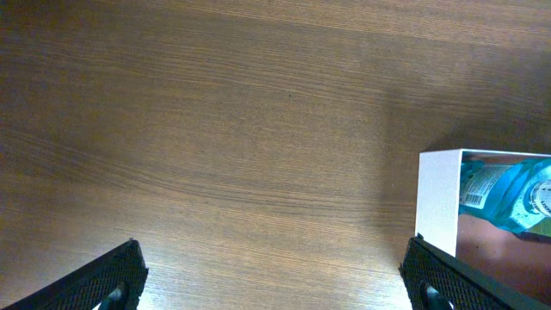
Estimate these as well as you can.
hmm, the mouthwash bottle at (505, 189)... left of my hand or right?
Right
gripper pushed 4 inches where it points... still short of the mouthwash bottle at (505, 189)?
Yes
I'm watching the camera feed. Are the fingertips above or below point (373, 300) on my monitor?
Above
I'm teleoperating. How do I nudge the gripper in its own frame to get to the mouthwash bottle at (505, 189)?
Right 8.9 inches, down 3.1 inches and forward 6.3 inches
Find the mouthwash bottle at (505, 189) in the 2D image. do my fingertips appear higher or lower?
Lower
